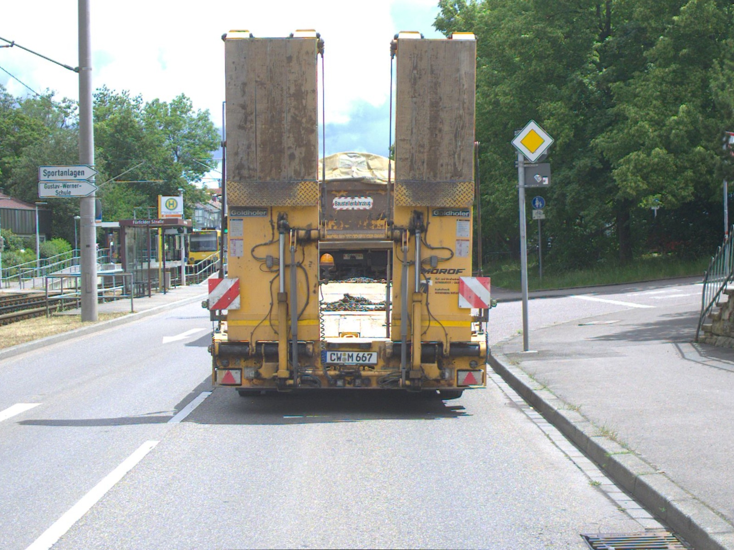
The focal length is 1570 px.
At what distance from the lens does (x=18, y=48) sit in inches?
1307

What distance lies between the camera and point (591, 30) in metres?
49.8

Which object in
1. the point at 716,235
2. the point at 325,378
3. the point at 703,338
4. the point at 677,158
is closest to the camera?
the point at 325,378

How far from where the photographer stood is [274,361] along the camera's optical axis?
1404 cm

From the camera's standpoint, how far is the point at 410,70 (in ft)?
45.3

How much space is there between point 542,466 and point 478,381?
298cm

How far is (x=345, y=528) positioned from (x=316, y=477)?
6.49 feet

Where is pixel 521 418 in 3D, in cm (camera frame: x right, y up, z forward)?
(141, -131, 1441)

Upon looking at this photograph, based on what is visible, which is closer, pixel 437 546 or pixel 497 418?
pixel 437 546

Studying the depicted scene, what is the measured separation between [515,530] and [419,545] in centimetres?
72

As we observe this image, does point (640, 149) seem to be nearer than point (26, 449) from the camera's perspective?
No

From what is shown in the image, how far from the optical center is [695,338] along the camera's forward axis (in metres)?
22.2

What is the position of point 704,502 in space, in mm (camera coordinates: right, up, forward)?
(1912, -1279, 8932)

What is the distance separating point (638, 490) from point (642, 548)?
5.88 ft

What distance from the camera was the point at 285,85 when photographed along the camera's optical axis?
1367cm

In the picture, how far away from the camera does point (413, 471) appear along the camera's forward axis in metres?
11.0

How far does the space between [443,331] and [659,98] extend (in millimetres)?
30988

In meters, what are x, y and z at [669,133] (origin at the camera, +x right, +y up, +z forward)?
(8.15, 3.80, 42.58)

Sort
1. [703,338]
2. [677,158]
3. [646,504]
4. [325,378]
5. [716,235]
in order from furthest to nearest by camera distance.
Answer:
[716,235] > [677,158] > [703,338] > [325,378] > [646,504]

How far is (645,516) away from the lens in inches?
357

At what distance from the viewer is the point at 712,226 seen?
4703 centimetres

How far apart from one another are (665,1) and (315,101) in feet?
107
